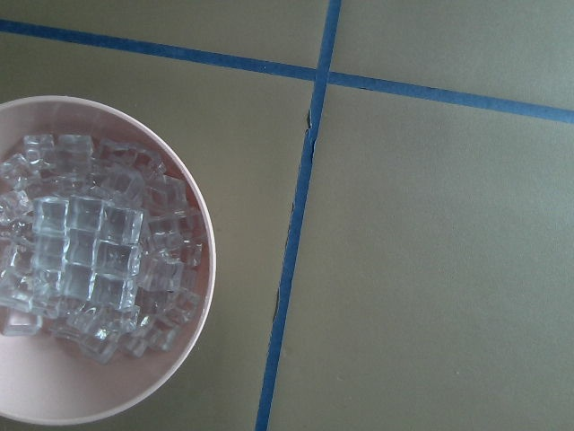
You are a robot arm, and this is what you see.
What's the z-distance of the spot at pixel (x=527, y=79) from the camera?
approx. 337 mm

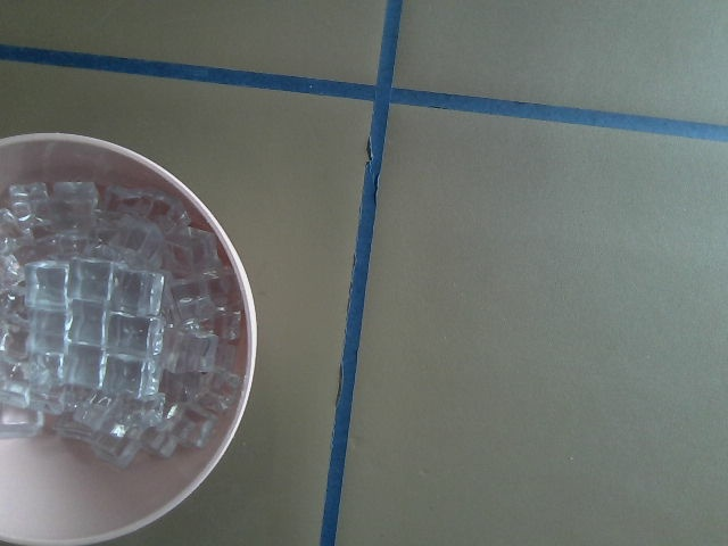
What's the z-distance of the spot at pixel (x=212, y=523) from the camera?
approx. 354 mm

